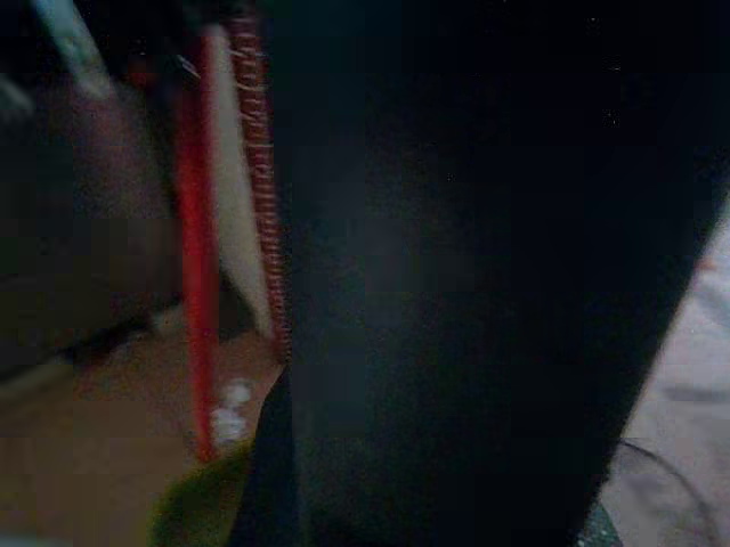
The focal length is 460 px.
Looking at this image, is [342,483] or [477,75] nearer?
[477,75]

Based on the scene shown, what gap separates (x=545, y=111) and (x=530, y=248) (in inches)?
0.52

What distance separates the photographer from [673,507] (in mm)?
794

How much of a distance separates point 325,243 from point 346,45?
0.064ft

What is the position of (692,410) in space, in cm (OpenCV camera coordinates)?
(65.2, 27.9, 91.0)

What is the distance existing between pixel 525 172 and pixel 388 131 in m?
0.014

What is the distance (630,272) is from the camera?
4.7 centimetres

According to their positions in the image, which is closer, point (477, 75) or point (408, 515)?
point (477, 75)

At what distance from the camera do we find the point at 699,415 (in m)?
0.903

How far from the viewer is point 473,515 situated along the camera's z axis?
2.53 inches

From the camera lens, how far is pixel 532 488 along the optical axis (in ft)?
0.200

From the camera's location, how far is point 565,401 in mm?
54

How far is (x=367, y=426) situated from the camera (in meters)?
0.061

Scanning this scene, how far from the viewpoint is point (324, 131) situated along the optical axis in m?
0.046

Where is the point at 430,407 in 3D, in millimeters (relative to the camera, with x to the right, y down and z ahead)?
(9, 17, 57)

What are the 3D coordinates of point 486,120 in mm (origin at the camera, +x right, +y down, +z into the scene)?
(12, -14, 44)

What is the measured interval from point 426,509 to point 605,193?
0.047m

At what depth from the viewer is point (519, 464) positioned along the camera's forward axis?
59 mm

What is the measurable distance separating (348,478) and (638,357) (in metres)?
0.040
